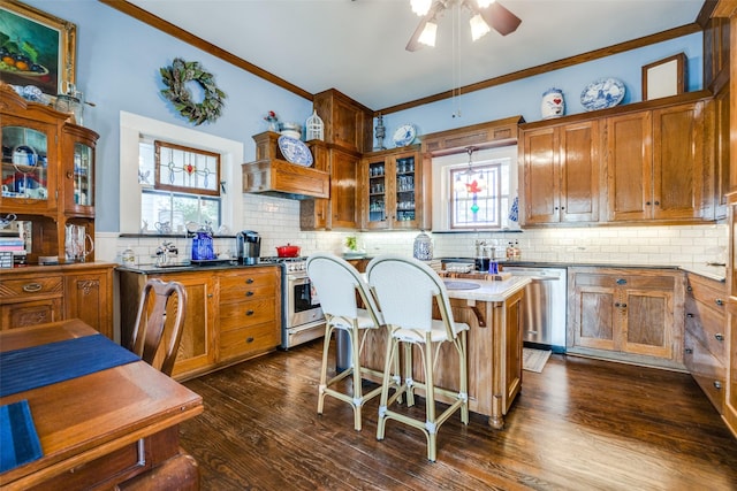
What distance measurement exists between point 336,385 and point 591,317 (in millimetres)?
2541

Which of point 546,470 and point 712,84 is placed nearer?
point 546,470

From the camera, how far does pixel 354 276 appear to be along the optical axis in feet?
6.54

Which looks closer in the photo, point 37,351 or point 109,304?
point 37,351

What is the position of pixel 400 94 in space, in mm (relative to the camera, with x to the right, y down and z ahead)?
(444, -2117, 4801)

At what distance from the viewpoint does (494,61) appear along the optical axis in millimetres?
3906

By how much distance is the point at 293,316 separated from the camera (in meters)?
3.70

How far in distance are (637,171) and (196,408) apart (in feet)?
13.4

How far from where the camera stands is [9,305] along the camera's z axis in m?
2.09

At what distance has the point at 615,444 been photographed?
6.33 feet

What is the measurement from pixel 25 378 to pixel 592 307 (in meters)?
3.95

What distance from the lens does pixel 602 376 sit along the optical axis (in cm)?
290

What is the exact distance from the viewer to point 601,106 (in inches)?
143

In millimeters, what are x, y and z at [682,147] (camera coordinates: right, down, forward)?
(2881, -899, 3141)

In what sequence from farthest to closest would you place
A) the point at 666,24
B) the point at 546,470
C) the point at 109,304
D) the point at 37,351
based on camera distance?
the point at 666,24, the point at 109,304, the point at 546,470, the point at 37,351

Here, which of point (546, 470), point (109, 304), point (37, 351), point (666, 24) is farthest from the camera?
point (666, 24)

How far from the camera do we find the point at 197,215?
146 inches

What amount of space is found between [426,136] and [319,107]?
1.55 m

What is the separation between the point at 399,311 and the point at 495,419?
3.15ft

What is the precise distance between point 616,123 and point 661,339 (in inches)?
82.4

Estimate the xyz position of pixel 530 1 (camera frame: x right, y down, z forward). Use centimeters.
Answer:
(138, -208, 291)

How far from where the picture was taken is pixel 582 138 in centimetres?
358
